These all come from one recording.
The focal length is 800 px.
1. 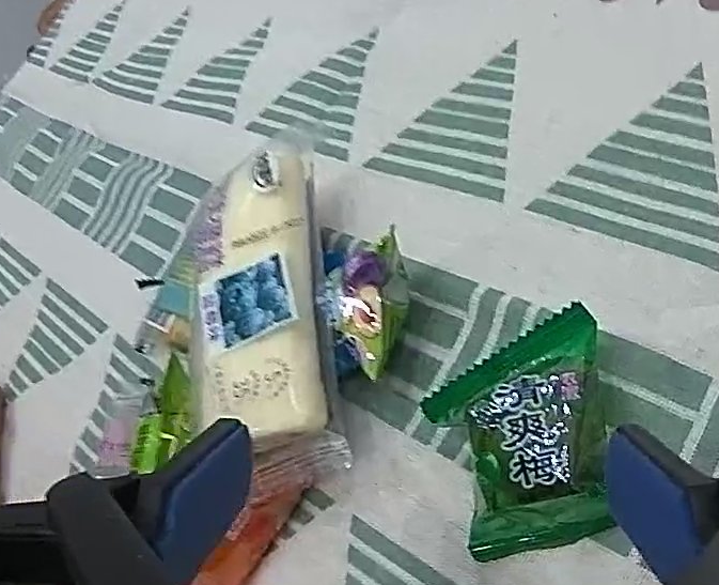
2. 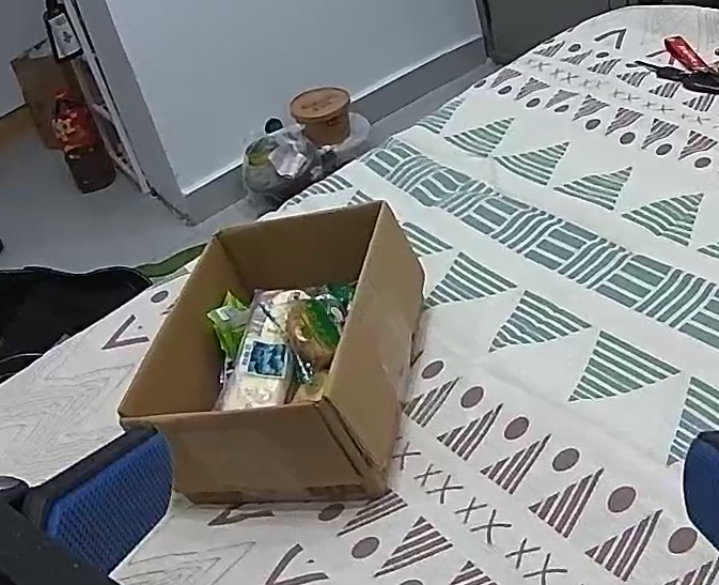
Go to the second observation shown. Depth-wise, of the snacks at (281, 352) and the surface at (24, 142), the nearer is the snacks at (281, 352).
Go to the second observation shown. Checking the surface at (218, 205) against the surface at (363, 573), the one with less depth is the surface at (363, 573).
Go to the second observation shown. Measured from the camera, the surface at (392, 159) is 833 millimeters away.
